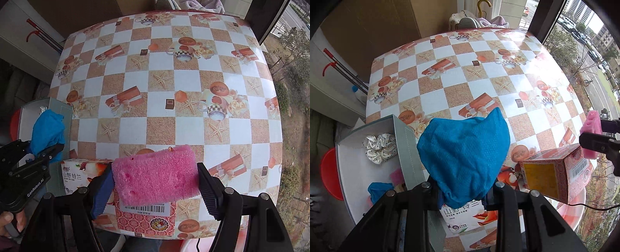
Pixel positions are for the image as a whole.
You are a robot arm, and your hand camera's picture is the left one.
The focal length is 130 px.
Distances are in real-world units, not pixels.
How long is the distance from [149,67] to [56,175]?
0.380m

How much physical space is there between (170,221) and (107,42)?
0.504 metres

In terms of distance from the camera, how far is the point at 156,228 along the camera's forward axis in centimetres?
12.7

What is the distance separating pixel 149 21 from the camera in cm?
35.4

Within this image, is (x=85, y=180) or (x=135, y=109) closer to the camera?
(x=85, y=180)

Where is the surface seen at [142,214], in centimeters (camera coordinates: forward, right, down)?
(13.2, -1.6, 10.6)

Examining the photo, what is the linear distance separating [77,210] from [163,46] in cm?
39.9

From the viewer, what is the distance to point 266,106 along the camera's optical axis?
267mm

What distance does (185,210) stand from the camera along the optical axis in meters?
0.258

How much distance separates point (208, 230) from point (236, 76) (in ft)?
1.356

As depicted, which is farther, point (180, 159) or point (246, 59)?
point (246, 59)

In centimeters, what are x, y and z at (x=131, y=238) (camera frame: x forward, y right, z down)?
(34.4, -8.8, 40.8)

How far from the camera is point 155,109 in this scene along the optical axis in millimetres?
307

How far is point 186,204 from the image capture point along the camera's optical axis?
0.860 feet

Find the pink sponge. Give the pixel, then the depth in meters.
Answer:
(157, 176), 0.100 meters

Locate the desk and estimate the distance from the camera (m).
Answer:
(176, 86), 0.309 m

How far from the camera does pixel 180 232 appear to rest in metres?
0.242

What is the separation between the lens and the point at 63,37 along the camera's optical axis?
0.691m

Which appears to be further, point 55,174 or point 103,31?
point 103,31
